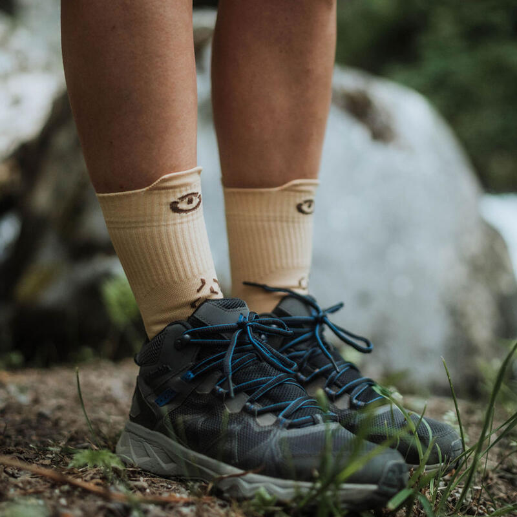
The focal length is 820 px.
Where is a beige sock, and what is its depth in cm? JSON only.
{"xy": [163, 246], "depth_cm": 76.8}
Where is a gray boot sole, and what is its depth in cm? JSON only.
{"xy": [235, 479], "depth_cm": 71.7}
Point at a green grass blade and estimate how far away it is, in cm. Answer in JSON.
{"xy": [455, 403], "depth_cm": 75.0}
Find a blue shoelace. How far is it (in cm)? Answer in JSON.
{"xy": [244, 357], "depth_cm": 77.9}
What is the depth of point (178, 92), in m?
0.757
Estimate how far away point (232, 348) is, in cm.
76.9
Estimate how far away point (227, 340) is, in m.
0.781
